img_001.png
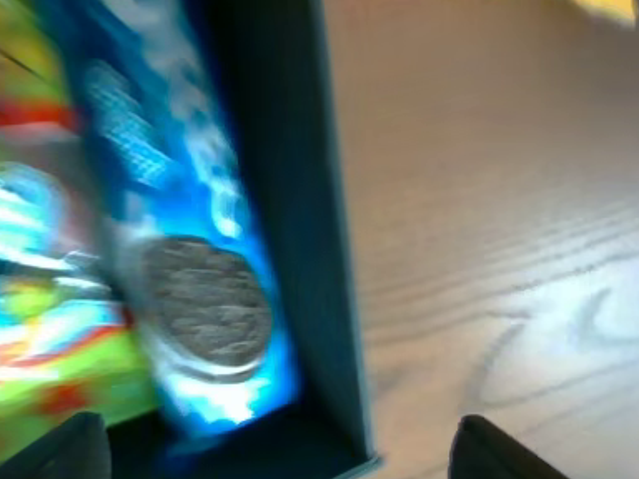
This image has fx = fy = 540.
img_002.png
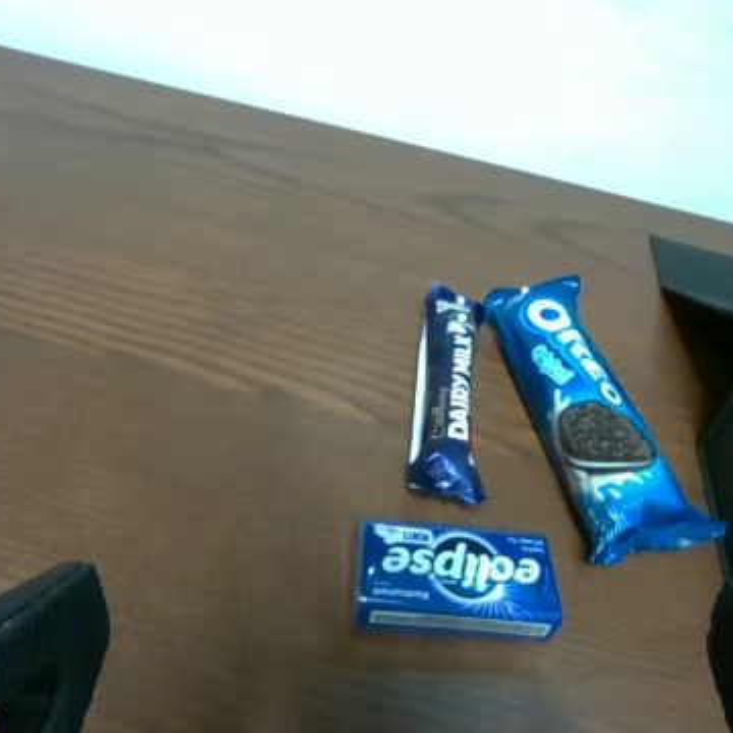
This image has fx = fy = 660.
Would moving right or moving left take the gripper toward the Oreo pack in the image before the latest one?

left

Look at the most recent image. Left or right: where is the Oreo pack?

right

